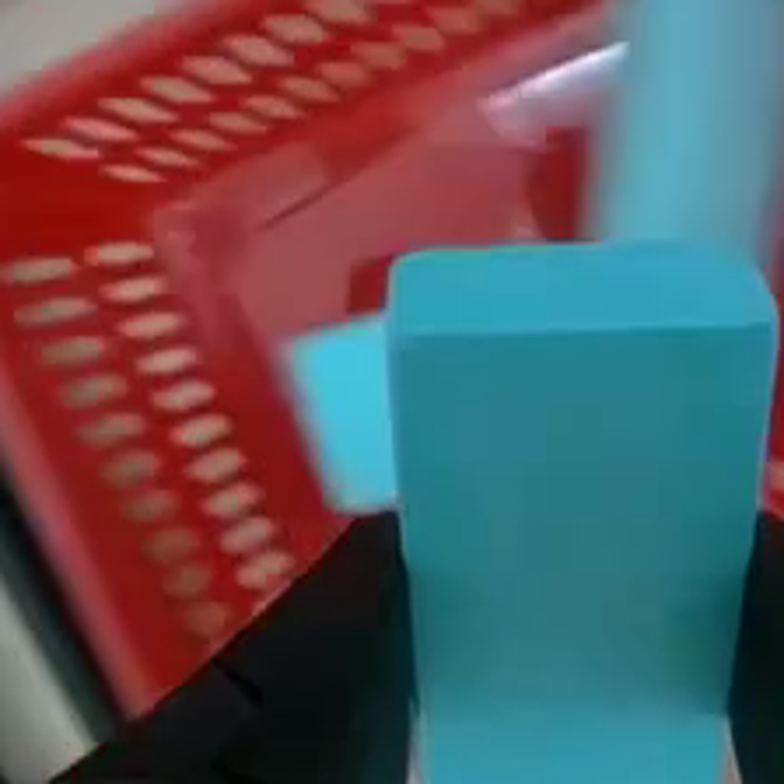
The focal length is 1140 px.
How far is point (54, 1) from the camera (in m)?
0.21
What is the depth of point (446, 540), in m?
0.09
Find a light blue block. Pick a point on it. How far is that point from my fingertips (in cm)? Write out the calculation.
Where the fingertips would meet: pixel (550, 574), depth ≈ 11.0 cm
Light blue block: pixel (579, 351), depth ≈ 8.3 cm
Forward = object depth − fingertip depth = 8.3 − 11.0 = -2.7 cm
Right of the fingertips ≈ 0.0 cm
Down from the fingertips ≈ -2.1 cm
Straight-line distance = √(forward² + right² + down²) = √((-2.7)² + 0.0² + (-2.1)²) = 3.4 cm
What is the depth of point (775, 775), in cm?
8.5
